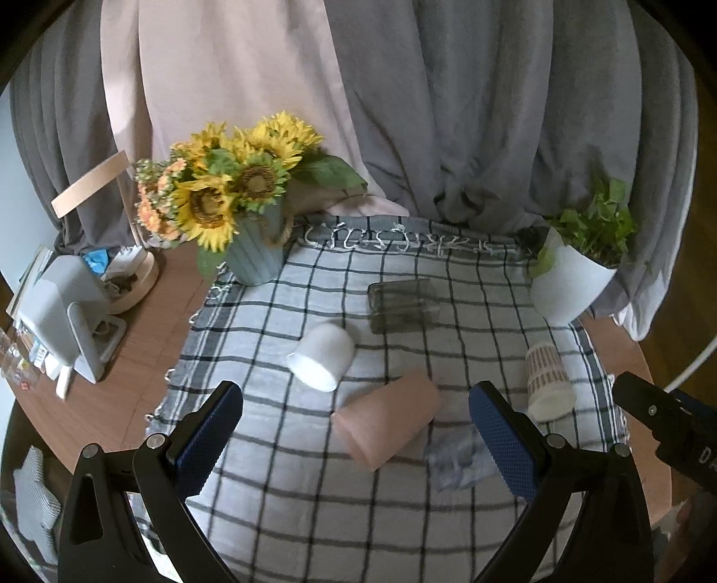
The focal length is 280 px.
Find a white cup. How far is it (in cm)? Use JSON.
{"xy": [322, 357], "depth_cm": 30.3}
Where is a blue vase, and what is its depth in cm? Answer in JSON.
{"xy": [255, 254], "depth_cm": 40.9}
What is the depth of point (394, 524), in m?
0.226
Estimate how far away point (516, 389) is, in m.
0.331
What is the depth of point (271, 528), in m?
0.218
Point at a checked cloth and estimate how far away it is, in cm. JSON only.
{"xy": [285, 506], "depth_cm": 23.8}
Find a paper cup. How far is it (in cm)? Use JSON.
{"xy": [374, 426], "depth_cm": 24.4}
